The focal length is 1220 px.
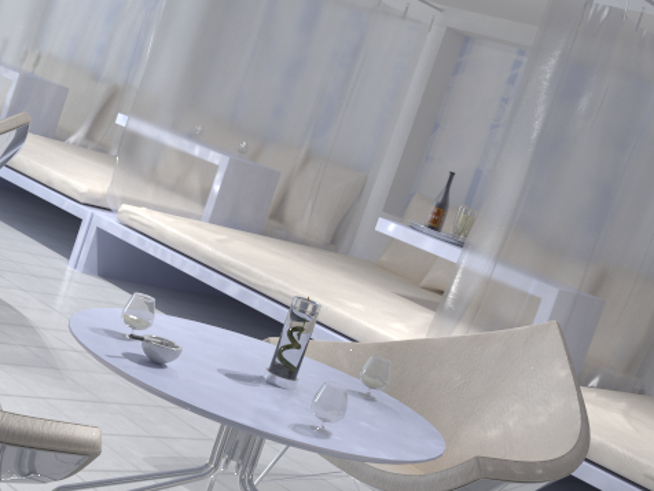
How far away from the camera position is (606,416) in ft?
14.7

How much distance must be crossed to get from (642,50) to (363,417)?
2.92 m

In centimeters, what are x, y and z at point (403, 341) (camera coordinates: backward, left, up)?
(-369, -23, -29)

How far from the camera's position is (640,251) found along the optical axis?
5.38 m

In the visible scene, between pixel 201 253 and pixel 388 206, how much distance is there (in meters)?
2.20

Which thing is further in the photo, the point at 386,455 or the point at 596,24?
the point at 596,24

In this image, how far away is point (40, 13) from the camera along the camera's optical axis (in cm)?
796

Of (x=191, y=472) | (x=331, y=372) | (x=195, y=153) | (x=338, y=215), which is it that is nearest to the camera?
(x=191, y=472)

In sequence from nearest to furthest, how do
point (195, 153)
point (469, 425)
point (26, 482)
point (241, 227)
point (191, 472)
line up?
point (26, 482)
point (191, 472)
point (469, 425)
point (195, 153)
point (241, 227)

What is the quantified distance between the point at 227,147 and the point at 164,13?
0.90 m

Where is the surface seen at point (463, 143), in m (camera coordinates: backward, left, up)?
(-7.38, -0.83, 0.62)

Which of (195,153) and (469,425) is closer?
(469,425)

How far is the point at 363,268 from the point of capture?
6.74 m

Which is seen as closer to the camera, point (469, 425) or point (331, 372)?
point (331, 372)

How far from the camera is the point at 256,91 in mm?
6531

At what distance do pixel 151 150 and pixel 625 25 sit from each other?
2.50 meters

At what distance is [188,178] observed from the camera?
21.1ft

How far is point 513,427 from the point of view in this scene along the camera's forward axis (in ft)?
11.2

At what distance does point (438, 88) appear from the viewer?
24.5 feet

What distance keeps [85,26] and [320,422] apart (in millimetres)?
6379

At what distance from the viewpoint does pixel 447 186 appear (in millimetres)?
5903

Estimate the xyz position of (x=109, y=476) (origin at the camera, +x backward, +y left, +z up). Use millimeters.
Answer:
(-3279, 587, -621)

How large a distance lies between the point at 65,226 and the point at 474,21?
2740mm
